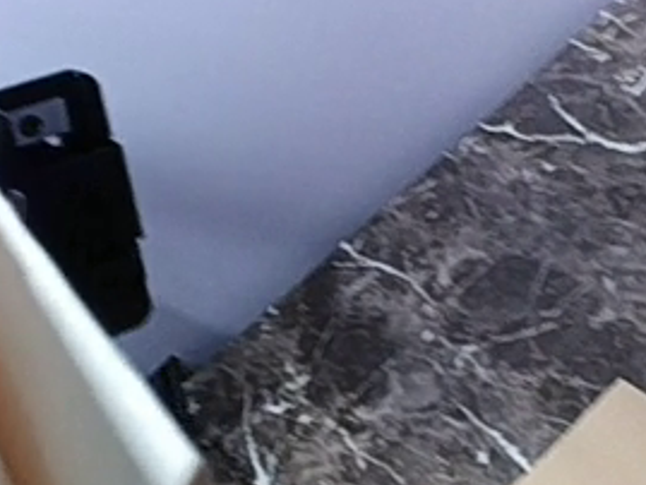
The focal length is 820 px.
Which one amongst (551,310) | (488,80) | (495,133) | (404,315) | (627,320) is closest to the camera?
(627,320)

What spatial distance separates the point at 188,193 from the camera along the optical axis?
2.325 feet

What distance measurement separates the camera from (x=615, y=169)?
21.61 inches

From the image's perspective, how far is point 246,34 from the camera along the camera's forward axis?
26.78 inches

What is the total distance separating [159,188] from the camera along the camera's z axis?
0.70m

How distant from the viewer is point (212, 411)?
0.65m

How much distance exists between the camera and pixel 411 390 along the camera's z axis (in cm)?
52.1

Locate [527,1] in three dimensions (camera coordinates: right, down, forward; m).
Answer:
(0.195, -0.228, 0.745)

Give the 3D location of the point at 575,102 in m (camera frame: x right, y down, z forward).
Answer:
(0.205, -0.115, 0.642)

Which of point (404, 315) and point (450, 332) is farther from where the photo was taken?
point (404, 315)

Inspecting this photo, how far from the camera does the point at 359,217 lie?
76.4 centimetres

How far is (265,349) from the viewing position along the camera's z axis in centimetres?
67.2

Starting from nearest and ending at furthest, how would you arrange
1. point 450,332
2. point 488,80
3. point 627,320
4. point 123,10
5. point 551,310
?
point 627,320 → point 551,310 → point 450,332 → point 123,10 → point 488,80

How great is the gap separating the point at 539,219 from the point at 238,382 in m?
0.27

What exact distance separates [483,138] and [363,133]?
0.361 ft

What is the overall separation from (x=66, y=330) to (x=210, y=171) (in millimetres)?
649

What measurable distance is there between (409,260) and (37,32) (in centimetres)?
34.9

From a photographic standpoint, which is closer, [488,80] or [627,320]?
[627,320]

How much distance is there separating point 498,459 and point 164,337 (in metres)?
0.40

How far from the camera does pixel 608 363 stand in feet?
1.42

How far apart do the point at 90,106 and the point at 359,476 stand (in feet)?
1.15

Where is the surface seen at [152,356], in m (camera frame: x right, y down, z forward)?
(-0.159, 0.106, 0.750)

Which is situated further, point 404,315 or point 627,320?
point 404,315
